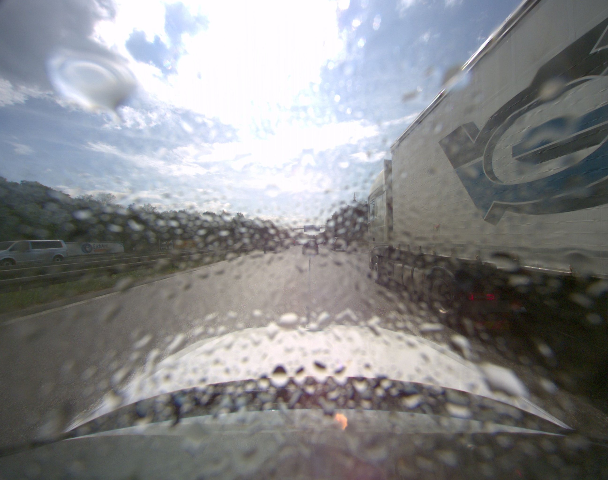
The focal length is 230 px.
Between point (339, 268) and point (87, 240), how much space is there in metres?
74.5

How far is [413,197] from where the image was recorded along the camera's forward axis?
490 centimetres

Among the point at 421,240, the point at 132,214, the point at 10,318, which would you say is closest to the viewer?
the point at 421,240

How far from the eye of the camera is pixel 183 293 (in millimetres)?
6647

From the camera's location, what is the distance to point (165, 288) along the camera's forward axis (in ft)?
24.3

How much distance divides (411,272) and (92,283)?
382 inches

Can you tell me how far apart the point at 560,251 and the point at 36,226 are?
50731 millimetres

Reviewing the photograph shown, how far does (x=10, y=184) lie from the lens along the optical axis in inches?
2078

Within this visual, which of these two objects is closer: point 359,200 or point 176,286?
point 176,286

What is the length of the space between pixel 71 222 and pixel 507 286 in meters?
97.8

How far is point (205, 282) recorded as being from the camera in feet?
28.0

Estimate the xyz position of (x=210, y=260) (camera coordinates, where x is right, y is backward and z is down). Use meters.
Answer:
(-6.85, -15.86, 1.51)

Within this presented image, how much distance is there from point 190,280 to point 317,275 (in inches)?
203

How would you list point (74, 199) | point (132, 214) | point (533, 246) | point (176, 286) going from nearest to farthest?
point (533, 246), point (176, 286), point (74, 199), point (132, 214)

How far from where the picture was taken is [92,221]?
5750cm

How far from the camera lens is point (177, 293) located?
6.69 metres

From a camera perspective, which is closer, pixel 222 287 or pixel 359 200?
pixel 222 287

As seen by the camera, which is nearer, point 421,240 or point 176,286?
point 421,240

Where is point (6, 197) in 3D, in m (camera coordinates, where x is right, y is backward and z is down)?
(-66.97, -50.49, -8.93)

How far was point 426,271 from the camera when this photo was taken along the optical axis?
4668 mm

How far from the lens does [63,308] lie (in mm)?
5348

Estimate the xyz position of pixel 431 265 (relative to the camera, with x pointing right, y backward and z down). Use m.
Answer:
(2.69, -4.99, 0.59)

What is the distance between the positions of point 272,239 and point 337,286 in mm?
20401
